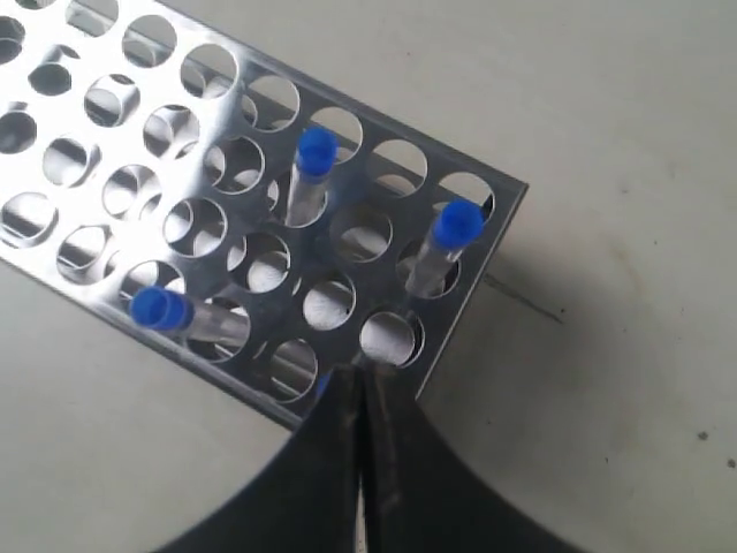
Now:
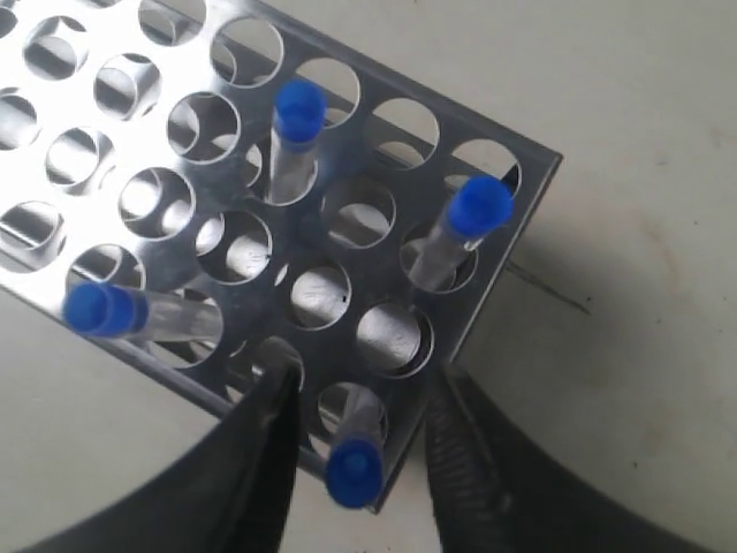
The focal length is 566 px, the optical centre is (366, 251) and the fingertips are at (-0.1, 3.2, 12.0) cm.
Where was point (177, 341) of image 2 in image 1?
[208, 341]
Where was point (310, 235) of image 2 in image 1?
[322, 251]
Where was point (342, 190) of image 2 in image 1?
[346, 216]
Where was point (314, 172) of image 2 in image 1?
[325, 200]
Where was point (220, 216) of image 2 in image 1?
[243, 239]
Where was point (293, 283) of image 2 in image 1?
[306, 294]
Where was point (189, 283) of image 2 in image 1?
[221, 293]
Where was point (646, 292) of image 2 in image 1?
[613, 304]
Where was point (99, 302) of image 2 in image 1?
[159, 302]
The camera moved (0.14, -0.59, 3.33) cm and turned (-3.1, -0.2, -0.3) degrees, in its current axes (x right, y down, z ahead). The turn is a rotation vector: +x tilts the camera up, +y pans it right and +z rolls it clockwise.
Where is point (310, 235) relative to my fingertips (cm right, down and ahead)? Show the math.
Match in image 1: (322, 251)
Lens distortion: small
With the camera's turn undone = (322, 251) rotated by (3.1, 0.2, 0.3) degrees = (324, 220)
Disparity in y = 220 - 235 = -15 px
Pixels from centre = 220 - 251 = -31 px
Depth = (focal length · move down - pixels from centre · move ahead) / disparity = (566 · (-0.59) - (-31) · 3.33) / (-15) = (-333.94 - (-103.23)) / (-15) = -230.71 / (-15) = 15.4 cm
Right of the camera = (x - centre x) · depth / focal length = (310 - 366) · 15.4 / 566 = -1.5 cm
Down from the camera = (y - centre y) · depth / focal length = (235 - 251) · 15.4 / 566 = -0.4 cm
From the fingertips = (right, down, depth) - fingertips = (-1.5, -0.4, 15.4) - (-0.1, 3.2, 12.0) = (-1.4, -3.6, 3.4) cm
Between the fingers? no
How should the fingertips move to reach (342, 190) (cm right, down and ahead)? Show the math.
Match in image 1: (346, 216)
Lens distortion: small
With the camera's turn undone = (346, 216) rotated by (3.1, 0.2, 0.3) degrees = (348, 185)
Disparity in x = 348 - 342 = 6 px, too small to triangulate
Depth by eye ≈ 16.4 cm
Right of the camera = (x - centre x) · depth / focal length = (342 - 366) · 16.4 / 566 = -0.7 cm
Down from the camera = (y - centre y) · depth / focal length = (190 - 251) · 16.4 / 566 = -1.8 cm
From the fingertips = (right, down, depth) - fingertips = (-0.7, -1.8, 16.4) - (-0.1, 3.2, 12.0) = (-0.6, -5.0, 4.4) cm
Between the fingers? no
